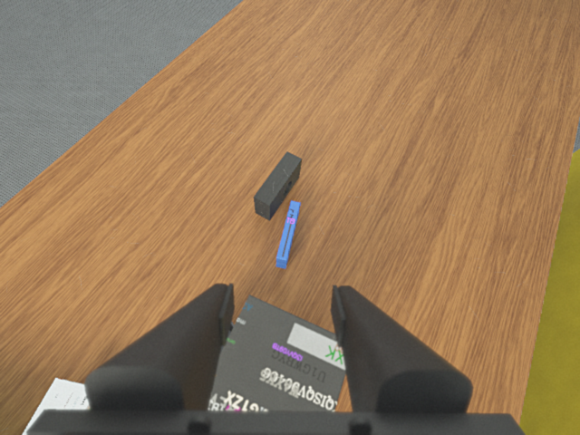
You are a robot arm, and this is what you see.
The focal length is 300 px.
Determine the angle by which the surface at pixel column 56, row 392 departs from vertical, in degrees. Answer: 79
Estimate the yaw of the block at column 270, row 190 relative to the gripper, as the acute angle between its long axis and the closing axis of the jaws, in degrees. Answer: 61
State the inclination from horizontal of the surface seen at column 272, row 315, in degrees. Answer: 0
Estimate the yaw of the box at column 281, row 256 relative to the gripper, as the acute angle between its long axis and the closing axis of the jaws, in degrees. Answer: 78
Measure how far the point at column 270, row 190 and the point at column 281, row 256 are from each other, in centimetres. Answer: 7.4
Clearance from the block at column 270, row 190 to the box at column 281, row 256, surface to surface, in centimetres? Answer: 1.5
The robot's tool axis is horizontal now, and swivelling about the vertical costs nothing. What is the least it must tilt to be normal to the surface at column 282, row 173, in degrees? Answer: 90
